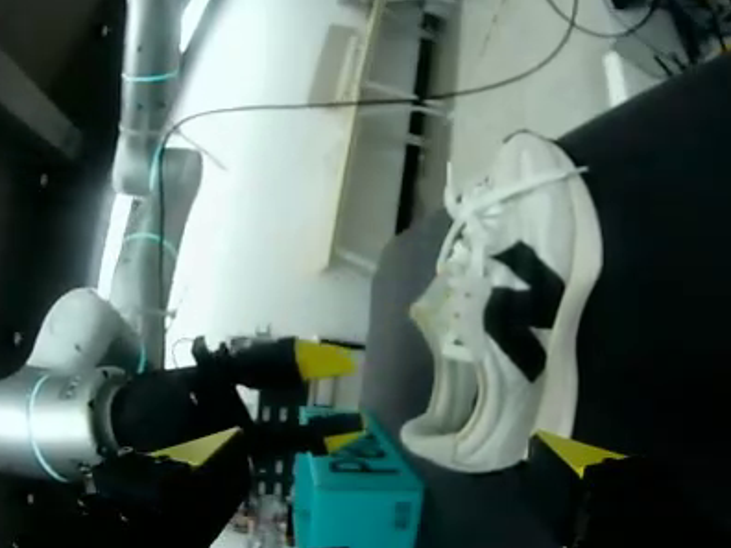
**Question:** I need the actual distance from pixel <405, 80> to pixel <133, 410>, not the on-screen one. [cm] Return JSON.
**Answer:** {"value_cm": 378.7}

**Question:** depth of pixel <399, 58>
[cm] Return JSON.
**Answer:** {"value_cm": 343.1}

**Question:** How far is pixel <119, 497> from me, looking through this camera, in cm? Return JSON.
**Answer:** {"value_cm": 6.3}

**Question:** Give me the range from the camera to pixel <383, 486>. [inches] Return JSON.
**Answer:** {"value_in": 19.1}

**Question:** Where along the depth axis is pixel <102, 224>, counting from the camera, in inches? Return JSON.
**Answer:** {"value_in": 102.0}

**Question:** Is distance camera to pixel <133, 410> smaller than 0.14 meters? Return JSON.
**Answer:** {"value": false}

